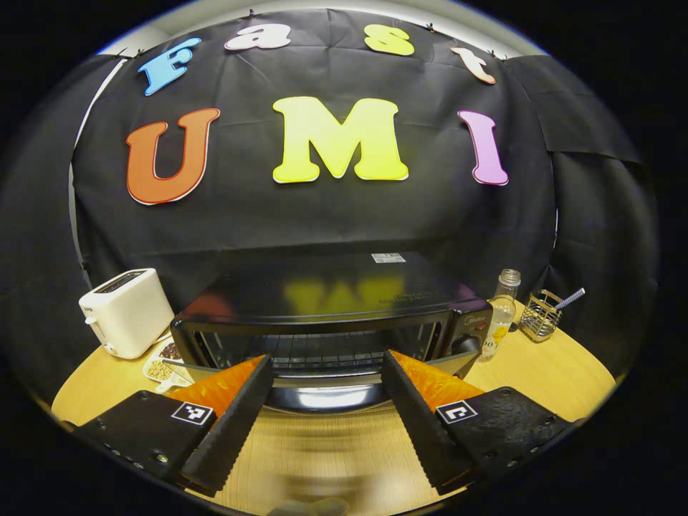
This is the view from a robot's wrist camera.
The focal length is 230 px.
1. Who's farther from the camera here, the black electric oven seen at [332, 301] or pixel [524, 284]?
pixel [524, 284]
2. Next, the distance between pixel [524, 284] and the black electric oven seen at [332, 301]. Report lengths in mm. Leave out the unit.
826
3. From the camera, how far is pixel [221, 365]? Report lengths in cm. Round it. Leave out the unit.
20
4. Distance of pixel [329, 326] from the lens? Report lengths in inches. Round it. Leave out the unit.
7
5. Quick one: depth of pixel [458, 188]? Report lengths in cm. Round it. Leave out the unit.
54
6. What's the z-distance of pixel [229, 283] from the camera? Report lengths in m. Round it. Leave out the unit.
0.25
